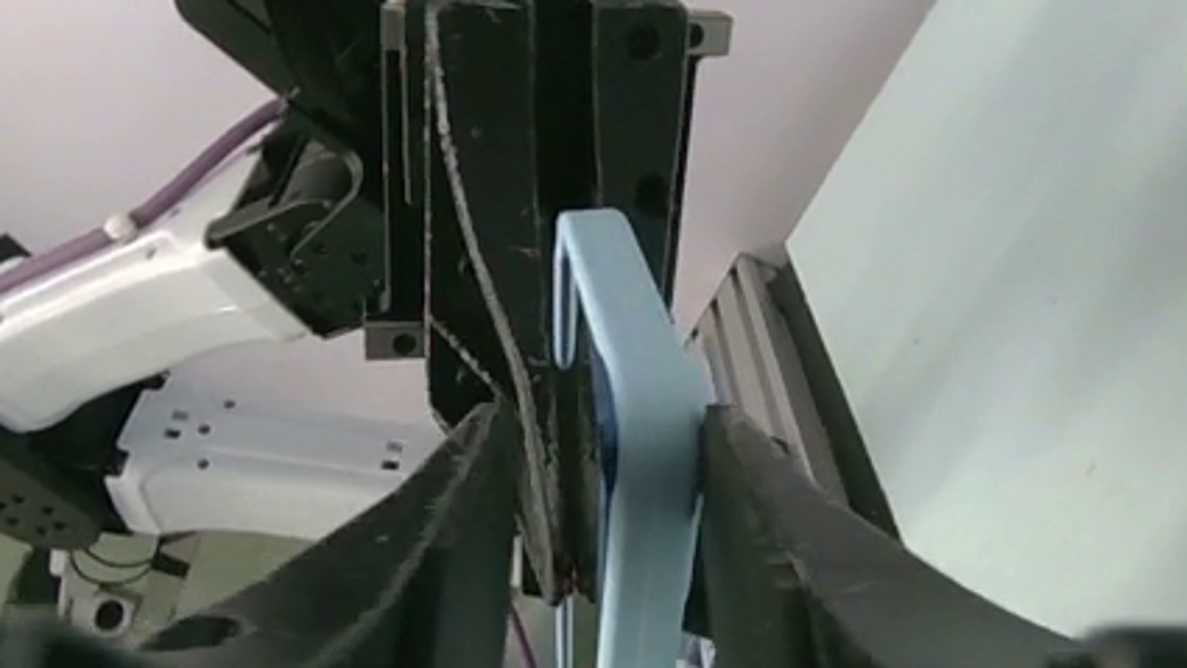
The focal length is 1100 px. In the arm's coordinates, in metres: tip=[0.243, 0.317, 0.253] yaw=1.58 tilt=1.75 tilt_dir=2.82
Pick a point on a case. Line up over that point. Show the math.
Case: pixel (657, 540)
Going straight down, the gripper lands: right of the image
Offset right in the image ≈ -0.007 m
Offset up in the image ≈ -0.011 m
Image right, in the arm's axes = (cos(yaw), sin(yaw)) = (cos(1.58), sin(1.58)) = (-0.009, 1.000)
Image up, in the arm's axes = (-sin(yaw), cos(yaw)) = (-1.000, -0.009)
Move = offset right × image right + offset up × image up = -0.007 × (-0.009, 1.000) + (-0.011) × (-1.000, -0.009) = (0.011, -0.007) m
Goal = tip + move = (0.243, 0.317) + (0.011, -0.007) = (0.254, 0.310) m
Length of the move = √(0.011² + (-0.007)²) = 0.013 m
Lined up to begin with (within 0.02 m)? 0.013 < 0.02, so yes
